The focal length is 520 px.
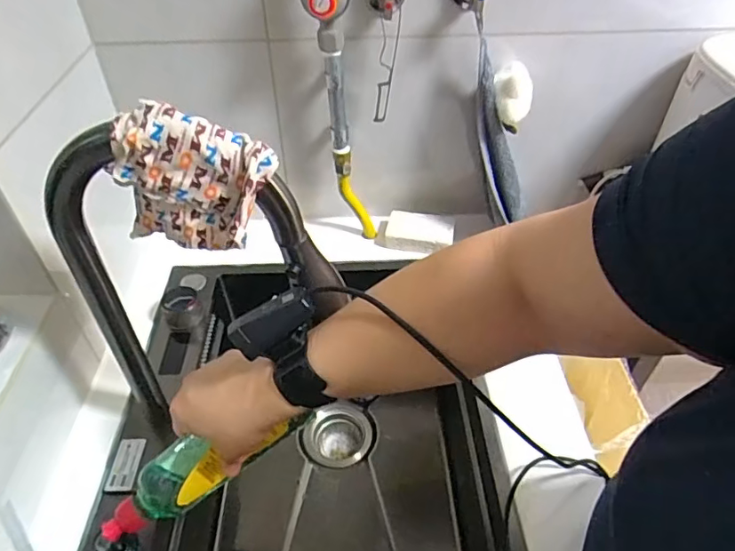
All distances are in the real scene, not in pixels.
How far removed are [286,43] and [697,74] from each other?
536mm

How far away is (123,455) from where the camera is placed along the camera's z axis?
1.946ft

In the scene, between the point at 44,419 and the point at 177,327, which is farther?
the point at 177,327

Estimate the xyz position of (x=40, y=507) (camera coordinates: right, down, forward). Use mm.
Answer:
(-343, 244, 549)

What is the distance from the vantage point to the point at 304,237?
17.42 inches

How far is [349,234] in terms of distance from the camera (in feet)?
2.905

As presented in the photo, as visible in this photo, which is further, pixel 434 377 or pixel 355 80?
pixel 355 80

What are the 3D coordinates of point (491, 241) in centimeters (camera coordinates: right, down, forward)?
(9.0, -2.5, 37.7)

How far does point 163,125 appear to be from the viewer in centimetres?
36.6

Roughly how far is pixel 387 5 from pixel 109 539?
2.160 feet

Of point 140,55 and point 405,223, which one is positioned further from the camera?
point 405,223

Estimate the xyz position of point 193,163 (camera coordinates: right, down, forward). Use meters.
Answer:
(-0.126, -0.081, 0.378)

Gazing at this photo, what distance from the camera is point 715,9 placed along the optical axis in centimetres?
70.2

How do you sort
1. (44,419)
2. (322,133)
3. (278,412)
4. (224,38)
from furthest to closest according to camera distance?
(322,133), (224,38), (44,419), (278,412)

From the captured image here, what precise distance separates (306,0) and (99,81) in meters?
0.314

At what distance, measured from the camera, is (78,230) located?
0.441 meters

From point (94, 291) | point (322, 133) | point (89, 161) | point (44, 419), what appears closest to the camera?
point (89, 161)

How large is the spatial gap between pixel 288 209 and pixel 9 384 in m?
0.397

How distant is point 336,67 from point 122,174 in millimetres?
391

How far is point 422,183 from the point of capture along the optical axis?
96.1 centimetres

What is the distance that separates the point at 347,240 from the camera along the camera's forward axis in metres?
0.870

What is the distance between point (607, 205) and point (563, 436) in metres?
0.455

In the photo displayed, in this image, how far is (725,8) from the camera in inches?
27.60
